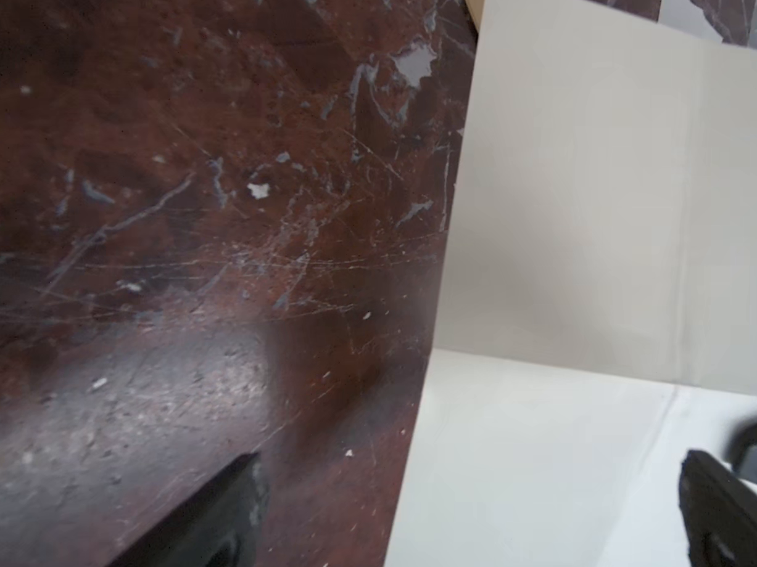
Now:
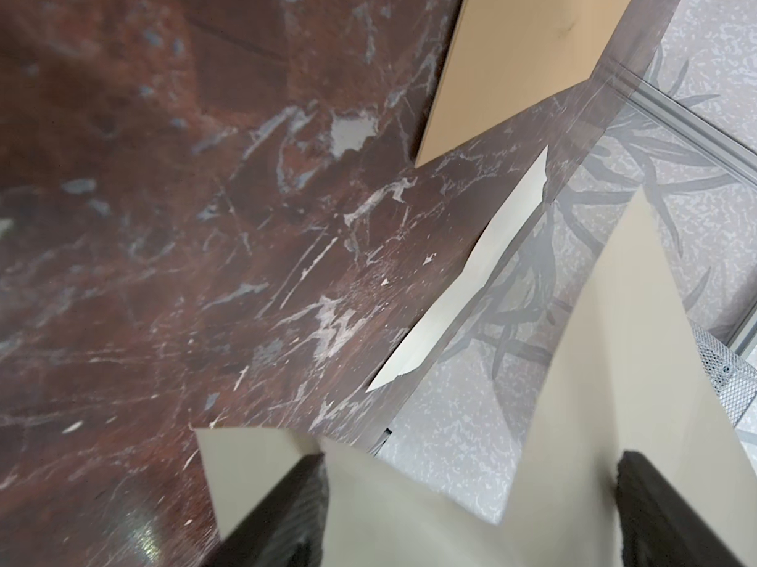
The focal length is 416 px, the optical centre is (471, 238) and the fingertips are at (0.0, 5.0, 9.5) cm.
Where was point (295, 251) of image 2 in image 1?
[435, 170]
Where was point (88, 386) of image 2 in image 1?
[359, 285]
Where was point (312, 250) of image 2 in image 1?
[449, 167]
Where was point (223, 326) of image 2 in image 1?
[419, 239]
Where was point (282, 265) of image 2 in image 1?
[433, 183]
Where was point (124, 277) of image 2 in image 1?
[335, 208]
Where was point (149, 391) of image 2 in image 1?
[399, 292]
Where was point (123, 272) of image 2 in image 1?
[332, 206]
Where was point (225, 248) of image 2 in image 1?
[382, 178]
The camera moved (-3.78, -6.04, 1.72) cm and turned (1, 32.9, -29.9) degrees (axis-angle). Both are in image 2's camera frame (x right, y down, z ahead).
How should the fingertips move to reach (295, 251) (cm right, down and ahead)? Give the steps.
Match in image 1: (435, 170)
Lens distortion: small
Corrected for the turn = (435, 170) rotated by (-1, -32.9, 29.9) degrees = (215, 82)
Shift in y = 82 - 251 = -169 px
Pixels from centre = 82 - 238 = -156 px
Depth = (focal length * move down - pixels from centre * move ahead) / shift = (416 * (-6.04) - (-156) * 1.72) / (-169) = (-2512.64 - (-268.32)) / (-169) = -2244.32 / (-169) = 13.3 cm
Right of the camera = (x - centre x) * depth / focal length = (295 - 471) * 13.3 / 416 = -5.6 cm
Down from the camera = (y - centre y) * depth / focal length = (251 - 238) * 13.3 / 416 = 0.4 cm
Offset = (right, down, depth) - fingertips = (-5.6, 0.4, 13.3) - (0.0, 5.0, 9.5) = (-5.6, -4.6, 3.8) cm
Between the fingers? no
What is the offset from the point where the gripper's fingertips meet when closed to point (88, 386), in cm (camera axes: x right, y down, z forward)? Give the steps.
Match in image 1: (359, 285)
Lens distortion: small
Corrected for the turn = (359, 285) rotated by (-1, -32.9, 29.9) degrees = (6, 143)
Shift in y = 143 - 386 = -243 px
Pixels from centre = 143 - 238 = -95 px
Depth = (focal length * move down - pixels from centre * move ahead) / shift = (416 * (-6.04) - (-95) * 1.72) / (-243) = (-2512.64 - (-163.4)) / (-243) = -2349.24 / (-243) = 9.7 cm
Right of the camera ~ -8.9 cm
Down from the camera ~ 3.2 cm
Offset = (right, down, depth) - fingertips = (-8.9, 3.2, 9.7) - (0.0, 5.0, 9.5) = (-8.9, -1.8, 0.2) cm
Between the fingers? no
